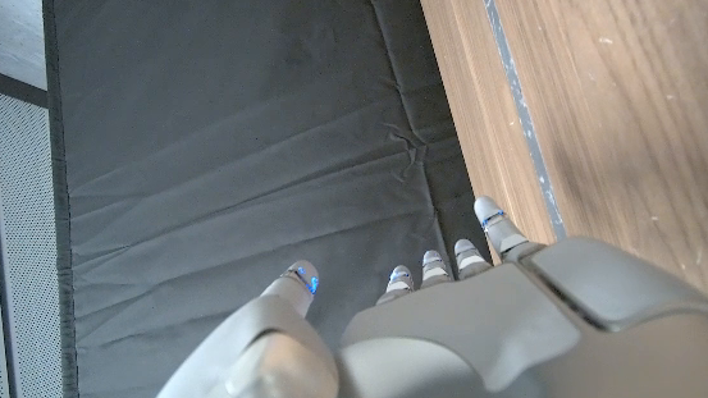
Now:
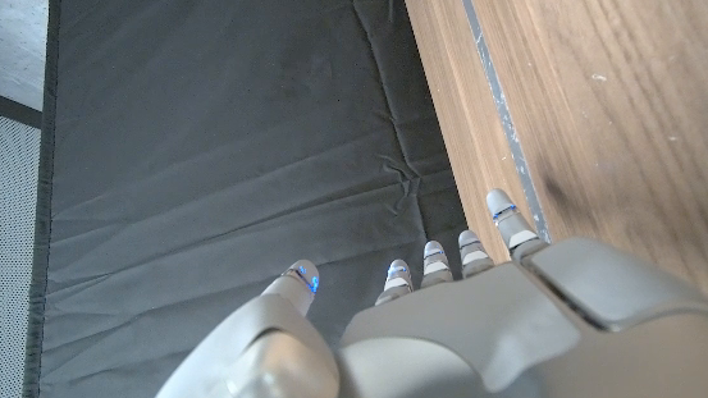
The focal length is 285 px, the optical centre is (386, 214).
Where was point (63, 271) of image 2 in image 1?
[85, 245]
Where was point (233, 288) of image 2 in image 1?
[248, 257]
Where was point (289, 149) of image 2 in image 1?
[295, 120]
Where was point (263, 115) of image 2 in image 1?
[267, 86]
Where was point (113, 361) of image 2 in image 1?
[140, 326]
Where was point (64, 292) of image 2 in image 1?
[89, 264]
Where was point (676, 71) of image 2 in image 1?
[676, 33]
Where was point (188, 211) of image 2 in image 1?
[199, 184]
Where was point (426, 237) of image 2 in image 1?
[433, 205]
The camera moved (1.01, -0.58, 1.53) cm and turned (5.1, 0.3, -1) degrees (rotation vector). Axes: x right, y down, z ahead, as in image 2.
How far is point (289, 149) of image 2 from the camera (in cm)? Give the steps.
Same point in image 1: (295, 120)
Lens distortion: small, but non-square pixels can throw off triangulation
Depth by eye ≈ 56.4 cm
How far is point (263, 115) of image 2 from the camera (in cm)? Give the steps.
Same point in image 1: (267, 86)
Lens distortion: small, but non-square pixels can throw off triangulation
Depth by eye ≈ 58.6 cm
